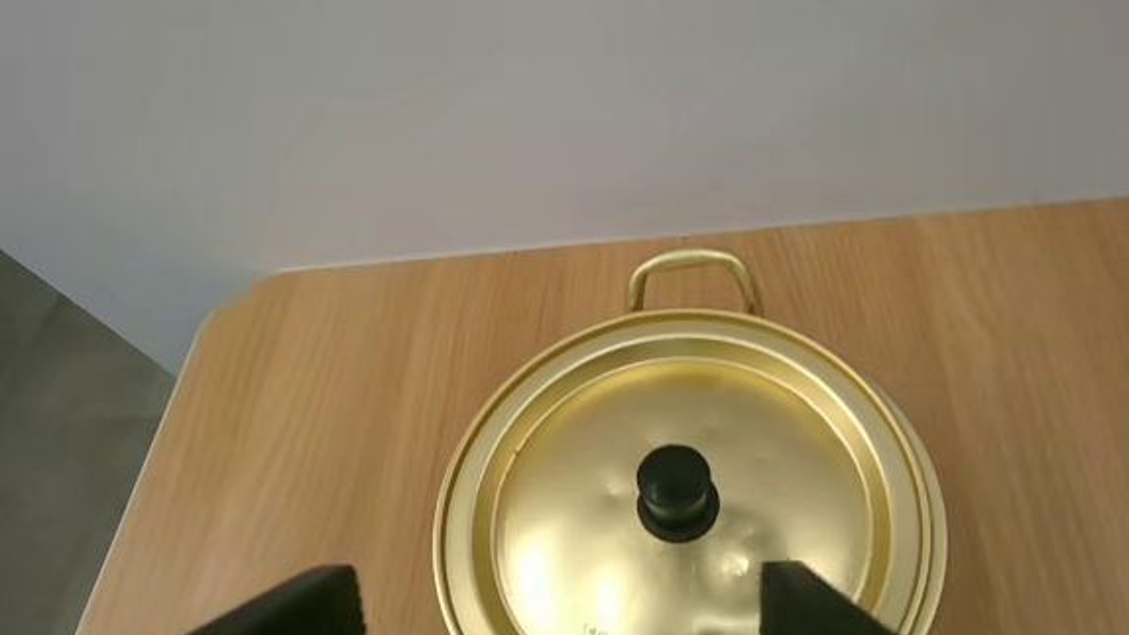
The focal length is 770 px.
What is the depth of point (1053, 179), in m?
0.385
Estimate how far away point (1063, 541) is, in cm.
30.7
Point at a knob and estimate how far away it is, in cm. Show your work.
Position in the image: (677, 492)
Edges: (678, 445), (678, 543)
Span in pixels = 543 − 445 = 98 px
Real span ≈ 3.3 cm
Distance from the camera = focal length × real span ÷ span in pixels = 770 × 3.3 ÷ 98 = 25.9 cm
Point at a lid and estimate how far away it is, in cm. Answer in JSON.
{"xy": [650, 580], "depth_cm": 24.9}
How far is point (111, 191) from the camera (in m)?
0.408
